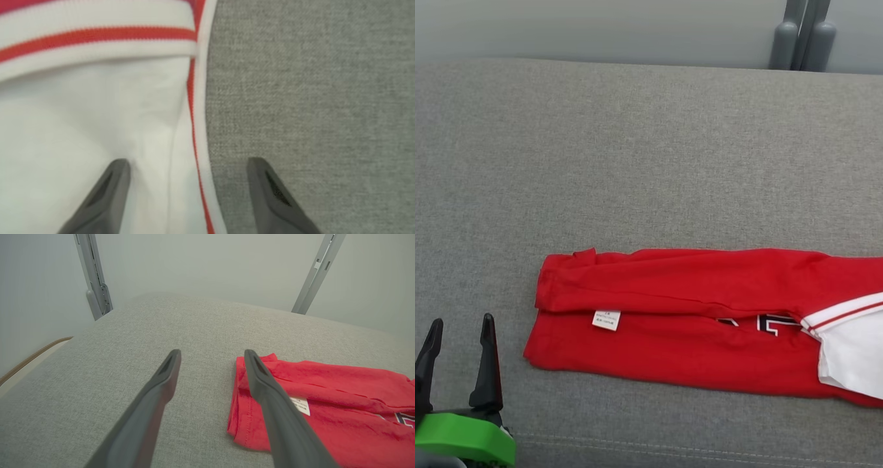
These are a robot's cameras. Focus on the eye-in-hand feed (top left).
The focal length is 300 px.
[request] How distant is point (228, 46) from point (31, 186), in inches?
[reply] 3 inches
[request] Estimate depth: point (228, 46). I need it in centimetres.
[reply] 11 centimetres
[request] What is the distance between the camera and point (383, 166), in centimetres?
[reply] 11 centimetres
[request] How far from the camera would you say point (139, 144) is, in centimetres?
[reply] 10 centimetres
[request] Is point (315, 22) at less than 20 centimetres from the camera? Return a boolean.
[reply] True
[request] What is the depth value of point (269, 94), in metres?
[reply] 0.11 metres
